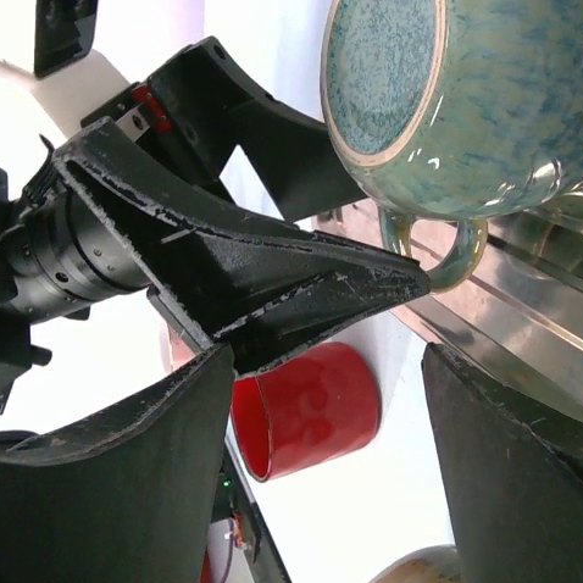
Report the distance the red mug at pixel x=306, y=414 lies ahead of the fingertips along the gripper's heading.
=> It's 49 millimeters.
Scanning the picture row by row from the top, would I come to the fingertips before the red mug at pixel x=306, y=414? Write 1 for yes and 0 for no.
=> 1.
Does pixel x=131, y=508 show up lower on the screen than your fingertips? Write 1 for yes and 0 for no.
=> 1.
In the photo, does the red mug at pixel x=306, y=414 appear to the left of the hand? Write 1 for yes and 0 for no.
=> 1
